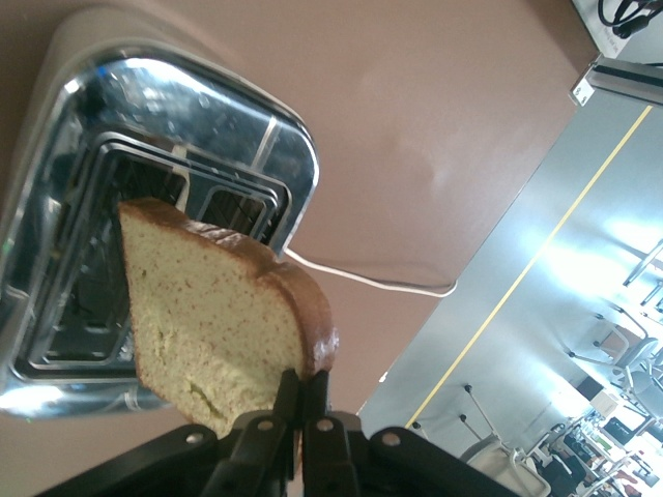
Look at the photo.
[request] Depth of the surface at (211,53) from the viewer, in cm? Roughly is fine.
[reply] ~36 centimeters
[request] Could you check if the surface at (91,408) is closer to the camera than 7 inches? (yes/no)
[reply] no
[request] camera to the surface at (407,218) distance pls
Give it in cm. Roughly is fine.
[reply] ~62 centimeters
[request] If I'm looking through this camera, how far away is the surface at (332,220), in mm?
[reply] ~543 millimeters
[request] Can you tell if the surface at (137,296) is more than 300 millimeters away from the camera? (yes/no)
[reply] no
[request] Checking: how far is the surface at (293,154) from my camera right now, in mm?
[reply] ~248 millimeters
